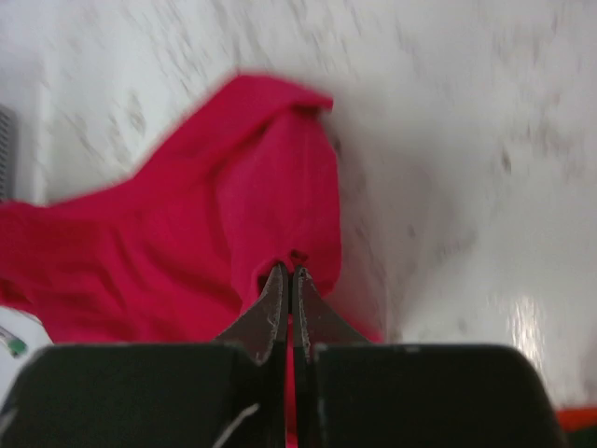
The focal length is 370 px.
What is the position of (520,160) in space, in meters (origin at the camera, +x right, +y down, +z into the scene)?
(0.155, -0.045, 0.249)

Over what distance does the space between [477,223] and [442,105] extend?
0.09 meters

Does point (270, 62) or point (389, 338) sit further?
point (270, 62)

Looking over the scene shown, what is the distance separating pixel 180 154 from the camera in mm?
366

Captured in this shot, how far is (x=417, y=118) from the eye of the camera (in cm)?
28.3

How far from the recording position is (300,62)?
33.5 cm

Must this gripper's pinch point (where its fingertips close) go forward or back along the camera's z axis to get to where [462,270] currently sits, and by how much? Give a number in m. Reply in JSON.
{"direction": "forward", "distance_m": 0.113}

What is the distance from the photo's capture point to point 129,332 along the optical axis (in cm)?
39.1

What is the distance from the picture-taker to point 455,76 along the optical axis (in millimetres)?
272

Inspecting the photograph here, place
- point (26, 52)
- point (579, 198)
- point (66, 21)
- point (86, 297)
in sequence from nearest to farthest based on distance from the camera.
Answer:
point (579, 198), point (86, 297), point (66, 21), point (26, 52)

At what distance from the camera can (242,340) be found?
78 mm

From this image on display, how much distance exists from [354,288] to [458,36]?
0.687ft

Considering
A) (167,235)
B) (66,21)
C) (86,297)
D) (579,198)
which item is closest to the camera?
(579,198)

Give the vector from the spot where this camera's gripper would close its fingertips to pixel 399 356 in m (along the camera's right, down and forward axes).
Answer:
(0.011, -0.009, -0.116)

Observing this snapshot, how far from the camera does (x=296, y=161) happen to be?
0.895 ft

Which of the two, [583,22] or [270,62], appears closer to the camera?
[583,22]

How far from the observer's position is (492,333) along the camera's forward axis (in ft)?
0.82

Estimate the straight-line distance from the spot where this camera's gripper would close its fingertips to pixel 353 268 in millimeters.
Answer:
158

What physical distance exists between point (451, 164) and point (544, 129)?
62 millimetres

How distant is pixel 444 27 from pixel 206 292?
1.003 ft

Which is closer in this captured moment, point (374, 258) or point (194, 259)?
point (374, 258)

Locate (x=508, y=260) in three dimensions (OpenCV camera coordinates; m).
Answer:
(0.146, 0.025, 0.249)

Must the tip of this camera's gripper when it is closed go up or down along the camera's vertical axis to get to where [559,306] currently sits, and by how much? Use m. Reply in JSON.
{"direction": "down", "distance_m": 0.032}

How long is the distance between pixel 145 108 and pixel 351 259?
0.31m

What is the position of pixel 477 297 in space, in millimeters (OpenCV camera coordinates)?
(127, 51, 256)

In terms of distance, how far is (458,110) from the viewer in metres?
0.27

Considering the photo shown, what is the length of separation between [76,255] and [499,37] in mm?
464
